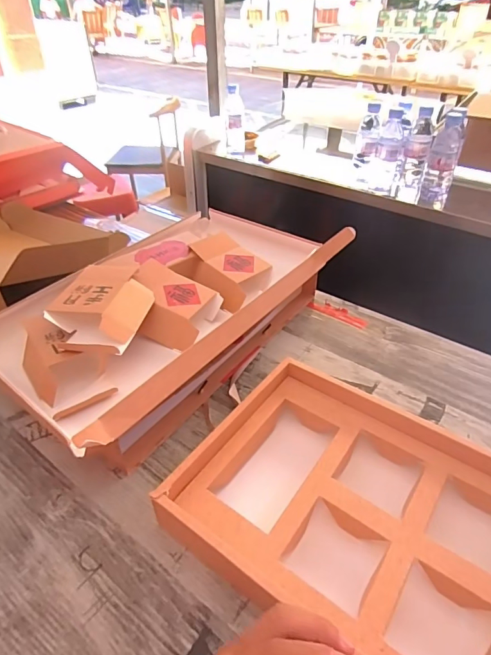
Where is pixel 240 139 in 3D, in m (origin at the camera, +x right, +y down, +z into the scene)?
(-0.015, -0.570, 1.264)

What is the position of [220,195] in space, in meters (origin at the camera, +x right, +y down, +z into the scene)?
(-0.126, -0.673, 2.126)

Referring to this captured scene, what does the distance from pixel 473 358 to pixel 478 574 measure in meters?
0.380

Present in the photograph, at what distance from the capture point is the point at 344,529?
46.4 centimetres

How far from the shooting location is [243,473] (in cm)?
53.2

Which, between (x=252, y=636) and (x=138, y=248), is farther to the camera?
(x=138, y=248)

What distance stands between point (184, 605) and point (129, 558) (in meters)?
0.080

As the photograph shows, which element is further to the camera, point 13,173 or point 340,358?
point 13,173

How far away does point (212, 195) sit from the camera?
212.5 cm

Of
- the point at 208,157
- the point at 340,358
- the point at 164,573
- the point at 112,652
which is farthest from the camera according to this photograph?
the point at 208,157

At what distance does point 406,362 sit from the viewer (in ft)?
2.276

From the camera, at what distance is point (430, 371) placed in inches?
26.62

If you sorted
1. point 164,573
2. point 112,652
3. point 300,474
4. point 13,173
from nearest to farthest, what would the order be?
point 112,652 < point 164,573 < point 300,474 < point 13,173

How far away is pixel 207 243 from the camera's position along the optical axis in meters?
0.766

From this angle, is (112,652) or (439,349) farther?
(439,349)

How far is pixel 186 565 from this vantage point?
0.452 meters

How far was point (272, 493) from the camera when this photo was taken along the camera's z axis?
1.640ft

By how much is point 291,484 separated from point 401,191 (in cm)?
85.6

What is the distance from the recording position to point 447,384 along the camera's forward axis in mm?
656

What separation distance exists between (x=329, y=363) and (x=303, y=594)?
14.43 inches

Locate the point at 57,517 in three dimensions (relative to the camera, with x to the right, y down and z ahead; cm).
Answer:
(-22.3, 22.4, 49.3)

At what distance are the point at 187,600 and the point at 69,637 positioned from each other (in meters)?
0.115

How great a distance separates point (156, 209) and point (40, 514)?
1.709 m
